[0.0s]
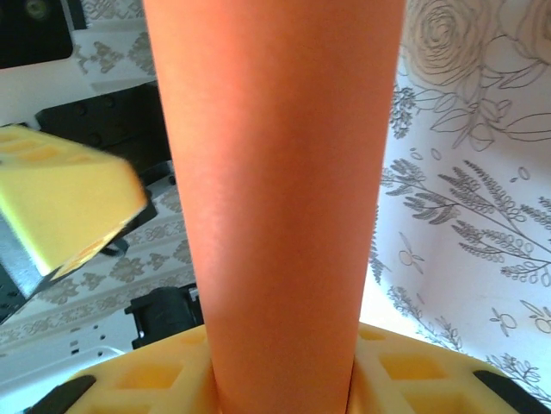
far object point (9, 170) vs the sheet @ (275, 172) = point (9, 170)
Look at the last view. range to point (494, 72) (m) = 0.111
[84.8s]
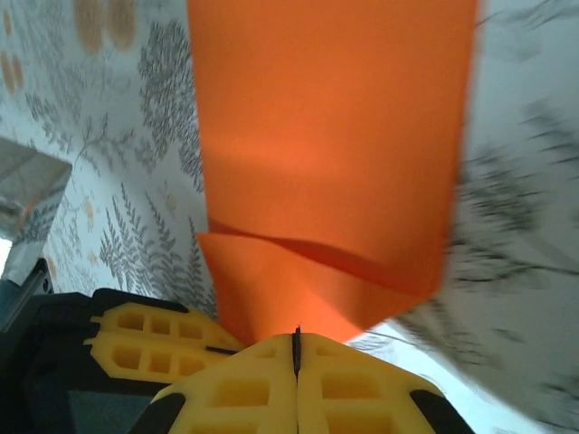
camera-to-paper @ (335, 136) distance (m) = 0.100
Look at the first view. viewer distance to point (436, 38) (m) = 0.126
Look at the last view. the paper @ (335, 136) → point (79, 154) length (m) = 0.221
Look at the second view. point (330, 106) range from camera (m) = 0.098
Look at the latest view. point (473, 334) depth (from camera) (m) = 0.086
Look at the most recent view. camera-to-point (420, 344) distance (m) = 0.096
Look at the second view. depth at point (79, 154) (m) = 0.247
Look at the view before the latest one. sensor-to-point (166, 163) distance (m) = 0.198
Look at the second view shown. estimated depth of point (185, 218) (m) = 0.166
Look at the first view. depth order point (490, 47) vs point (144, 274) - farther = point (144, 274)
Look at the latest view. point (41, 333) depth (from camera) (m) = 0.121
